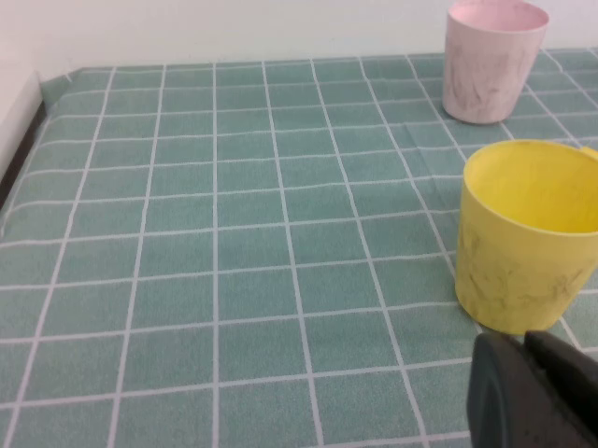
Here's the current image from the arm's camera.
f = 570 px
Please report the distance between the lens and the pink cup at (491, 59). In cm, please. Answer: 45.0 centimetres
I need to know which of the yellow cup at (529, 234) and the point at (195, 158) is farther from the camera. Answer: The point at (195, 158)
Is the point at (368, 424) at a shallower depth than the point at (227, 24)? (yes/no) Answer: Yes
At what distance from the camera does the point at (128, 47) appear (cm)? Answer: 58.2 centimetres
